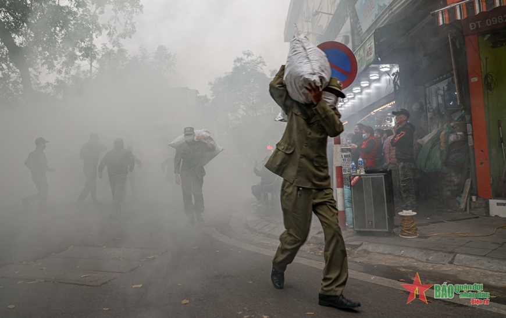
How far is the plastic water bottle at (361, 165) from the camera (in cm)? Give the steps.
Edges: (360, 156), (361, 173)
True size ≈ 26.5 cm
Size in pixels = √((361 − 360)² + (173 − 156)²) = 17 px
Focal length ≈ 390 px
Depth = focal length × true size ÷ size in pixels = 390 × 26.5 ÷ 17 = 607.9 cm
